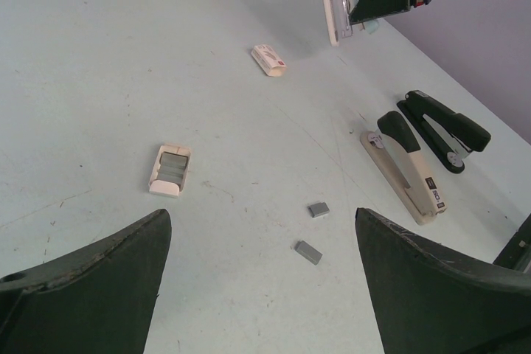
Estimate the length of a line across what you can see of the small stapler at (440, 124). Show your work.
True size ≈ 13.4 cm
Edges: (408, 93), (469, 152)
Size in the image = √((469 - 408)² + (152 - 93)²) = 85 px
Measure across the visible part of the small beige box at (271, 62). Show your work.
True size ≈ 6.0 cm
Edges: (257, 45), (281, 75)
Size in the image = √((281 - 257)² + (75 - 45)²) = 38 px
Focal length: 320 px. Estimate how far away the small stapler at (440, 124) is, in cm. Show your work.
Depth = focal length × true size / size in the image = 320 × 13.4 / 85 = 50.4 cm
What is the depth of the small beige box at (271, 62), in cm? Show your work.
Depth = focal length × true size / size in the image = 320 × 6.0 / 38 = 50.5 cm
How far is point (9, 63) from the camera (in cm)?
36.1
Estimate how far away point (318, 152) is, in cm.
42.5
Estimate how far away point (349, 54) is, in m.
0.594
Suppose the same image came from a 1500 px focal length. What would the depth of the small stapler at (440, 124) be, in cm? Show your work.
Depth = focal length × true size / size in the image = 1500 × 13.4 / 85 = 236.5 cm
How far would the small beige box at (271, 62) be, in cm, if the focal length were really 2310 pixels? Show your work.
Depth = focal length × true size / size in the image = 2310 × 6.0 / 38 = 364.7 cm
